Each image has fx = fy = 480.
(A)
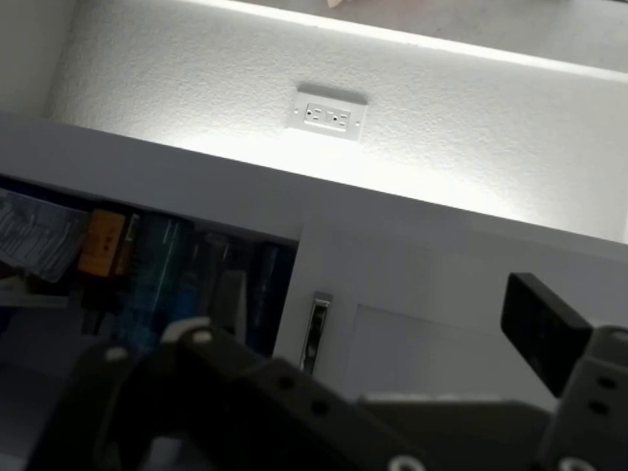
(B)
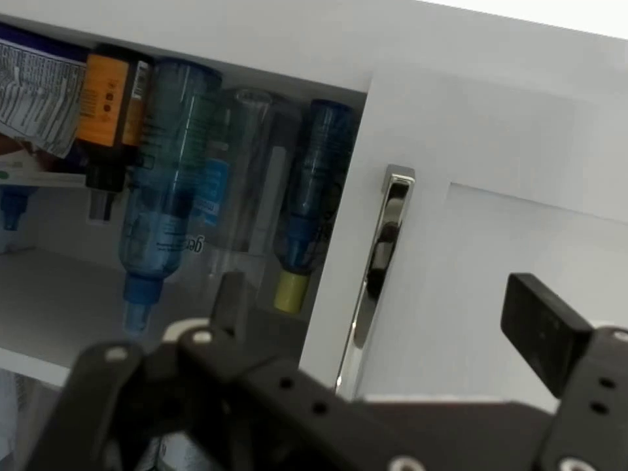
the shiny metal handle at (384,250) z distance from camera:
25 cm.
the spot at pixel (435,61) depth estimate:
28 cm.
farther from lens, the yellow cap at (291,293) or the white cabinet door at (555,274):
The yellow cap.
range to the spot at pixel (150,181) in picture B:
33 cm.
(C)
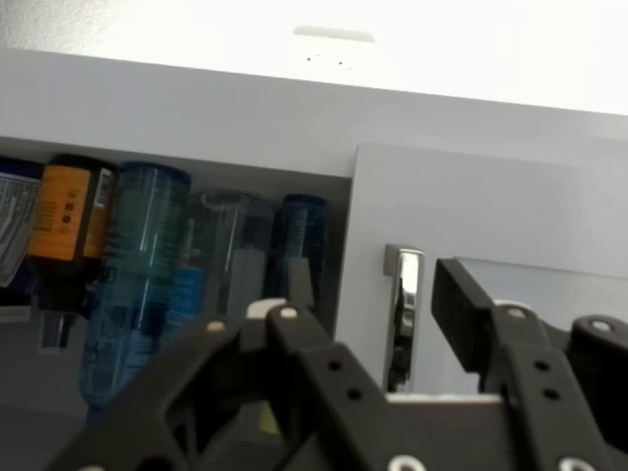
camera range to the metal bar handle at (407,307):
22 cm.
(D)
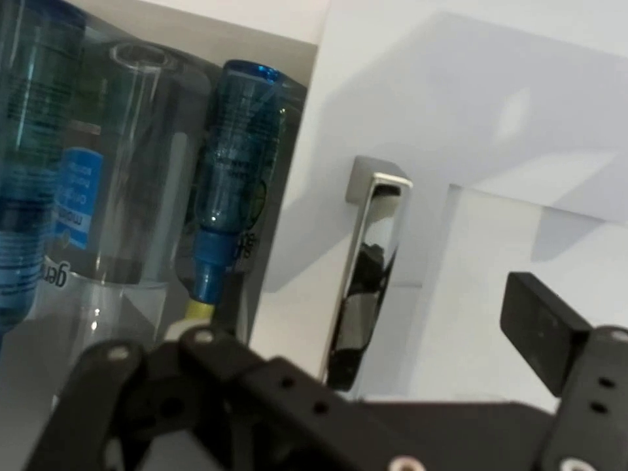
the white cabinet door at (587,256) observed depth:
19 cm.
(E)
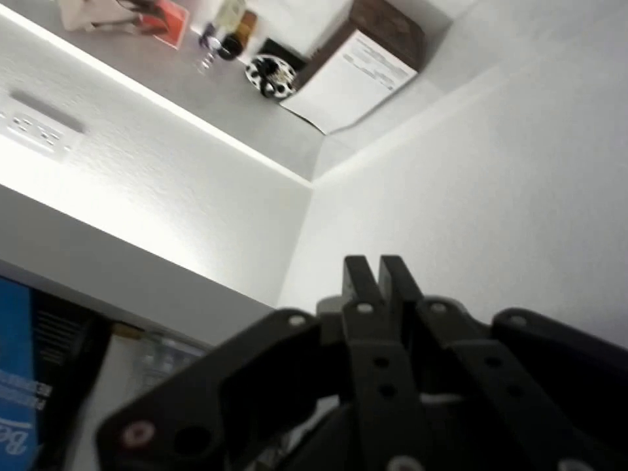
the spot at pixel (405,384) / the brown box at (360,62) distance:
69 cm.
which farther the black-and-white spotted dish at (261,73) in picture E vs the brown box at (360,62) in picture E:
The black-and-white spotted dish.
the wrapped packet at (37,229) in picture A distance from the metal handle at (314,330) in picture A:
30 cm.
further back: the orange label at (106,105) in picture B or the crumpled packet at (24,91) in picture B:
The crumpled packet.
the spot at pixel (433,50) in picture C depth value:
64 cm.
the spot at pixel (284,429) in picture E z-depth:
12 cm.
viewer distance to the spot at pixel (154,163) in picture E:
79 cm.
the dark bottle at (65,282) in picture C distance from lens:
29 cm.
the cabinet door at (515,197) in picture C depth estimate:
26 cm.
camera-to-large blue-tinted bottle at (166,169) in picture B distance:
33 cm.
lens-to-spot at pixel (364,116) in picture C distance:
29 cm.
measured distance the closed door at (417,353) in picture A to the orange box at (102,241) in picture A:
28 cm.
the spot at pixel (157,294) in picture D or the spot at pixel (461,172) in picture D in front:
The spot at pixel (461,172) in picture D.
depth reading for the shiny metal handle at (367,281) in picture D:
15 cm.
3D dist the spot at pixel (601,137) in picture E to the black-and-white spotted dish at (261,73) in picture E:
59 cm.
